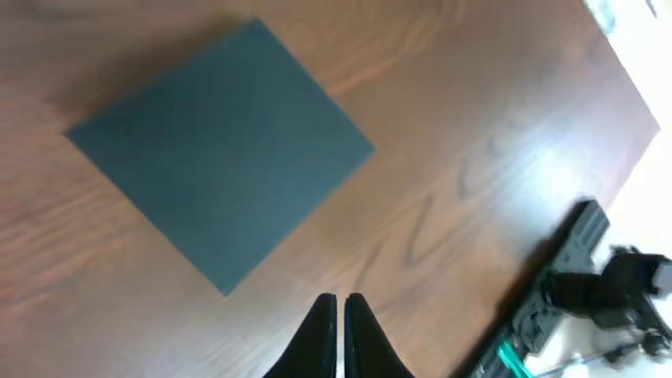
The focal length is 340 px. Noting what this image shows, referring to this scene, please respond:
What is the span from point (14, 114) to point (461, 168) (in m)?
0.534

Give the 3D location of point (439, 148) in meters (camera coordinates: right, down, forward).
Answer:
(0.150, -0.061, 0.508)

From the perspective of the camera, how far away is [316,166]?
329mm

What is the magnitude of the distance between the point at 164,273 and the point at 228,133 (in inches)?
6.38

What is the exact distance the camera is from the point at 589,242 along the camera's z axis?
56.2 cm

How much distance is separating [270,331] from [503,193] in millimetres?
405

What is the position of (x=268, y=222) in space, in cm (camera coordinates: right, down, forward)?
(-6.3, 2.9, 30.5)

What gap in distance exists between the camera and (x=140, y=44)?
37.5 cm

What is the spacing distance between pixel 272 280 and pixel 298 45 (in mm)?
301

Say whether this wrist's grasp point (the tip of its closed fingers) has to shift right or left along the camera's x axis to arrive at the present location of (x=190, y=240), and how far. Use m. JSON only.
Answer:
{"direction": "left", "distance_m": 0.121}

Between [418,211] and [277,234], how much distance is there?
0.778 feet

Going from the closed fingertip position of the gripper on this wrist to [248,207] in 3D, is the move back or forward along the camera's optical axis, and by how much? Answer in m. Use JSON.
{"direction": "forward", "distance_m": 0.206}

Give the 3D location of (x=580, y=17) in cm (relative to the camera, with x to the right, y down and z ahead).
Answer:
(50.8, -36.3, 71.0)

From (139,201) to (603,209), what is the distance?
745 millimetres

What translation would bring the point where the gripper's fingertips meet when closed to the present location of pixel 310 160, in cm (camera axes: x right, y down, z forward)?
(-2.6, -6.2, 23.3)

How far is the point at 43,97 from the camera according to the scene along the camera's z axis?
33.3 centimetres

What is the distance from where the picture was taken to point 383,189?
460mm

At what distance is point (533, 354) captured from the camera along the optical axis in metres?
0.484

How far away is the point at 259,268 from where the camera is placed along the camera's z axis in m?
0.383

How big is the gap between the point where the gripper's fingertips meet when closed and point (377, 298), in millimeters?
353

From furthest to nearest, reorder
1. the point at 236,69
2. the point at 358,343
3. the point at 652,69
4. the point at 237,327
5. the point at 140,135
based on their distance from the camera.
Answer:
the point at 652,69, the point at 237,327, the point at 236,69, the point at 140,135, the point at 358,343

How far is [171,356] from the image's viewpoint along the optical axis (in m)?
0.336

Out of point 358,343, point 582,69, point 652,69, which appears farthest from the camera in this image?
point 652,69

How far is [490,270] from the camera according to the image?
505 millimetres

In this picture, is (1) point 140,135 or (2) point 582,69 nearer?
(1) point 140,135

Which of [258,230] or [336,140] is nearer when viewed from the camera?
[258,230]

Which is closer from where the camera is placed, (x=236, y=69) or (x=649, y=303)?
(x=236, y=69)
